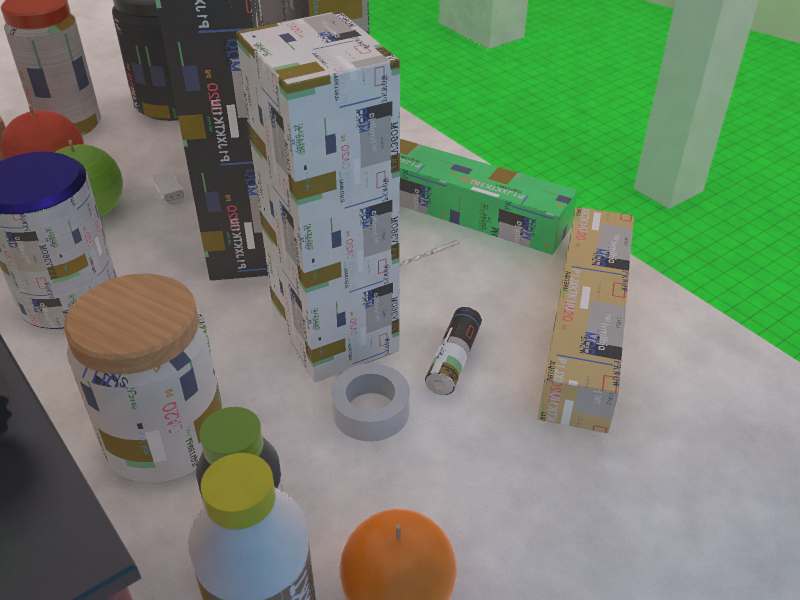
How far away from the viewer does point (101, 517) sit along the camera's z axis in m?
0.242

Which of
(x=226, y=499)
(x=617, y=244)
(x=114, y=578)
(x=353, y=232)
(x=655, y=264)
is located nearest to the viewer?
(x=114, y=578)

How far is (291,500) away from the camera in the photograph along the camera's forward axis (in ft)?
1.242

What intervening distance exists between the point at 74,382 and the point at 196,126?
0.194m

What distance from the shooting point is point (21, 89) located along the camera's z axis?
2.917ft

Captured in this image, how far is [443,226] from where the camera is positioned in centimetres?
70.1

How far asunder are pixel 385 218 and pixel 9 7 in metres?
0.462

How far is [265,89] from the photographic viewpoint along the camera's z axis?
17.81 inches

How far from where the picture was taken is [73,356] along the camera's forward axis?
0.451 meters

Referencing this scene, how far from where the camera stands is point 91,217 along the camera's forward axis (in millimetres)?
572

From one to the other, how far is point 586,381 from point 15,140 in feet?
1.703

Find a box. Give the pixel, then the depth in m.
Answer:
[327,185], 0.468 m

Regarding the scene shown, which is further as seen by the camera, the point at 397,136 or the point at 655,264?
the point at 655,264

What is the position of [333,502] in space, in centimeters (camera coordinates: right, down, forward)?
(-4.0, 12.1, 49.0)

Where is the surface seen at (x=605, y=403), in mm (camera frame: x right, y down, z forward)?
(128, 65, 513)

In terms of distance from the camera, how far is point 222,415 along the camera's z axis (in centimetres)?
41.5

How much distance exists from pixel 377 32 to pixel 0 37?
2.149 meters

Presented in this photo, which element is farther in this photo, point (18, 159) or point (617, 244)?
point (617, 244)
